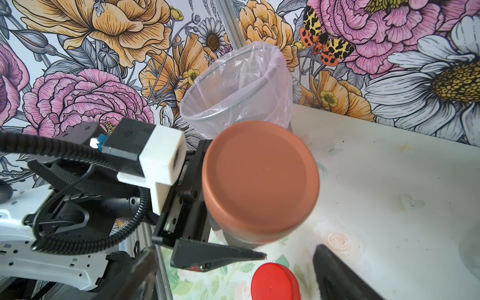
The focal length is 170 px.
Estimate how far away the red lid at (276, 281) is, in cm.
25.5
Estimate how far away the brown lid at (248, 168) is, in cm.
9.8
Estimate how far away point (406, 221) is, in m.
0.323
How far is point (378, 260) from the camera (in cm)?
30.7
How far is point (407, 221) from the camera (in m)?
0.322
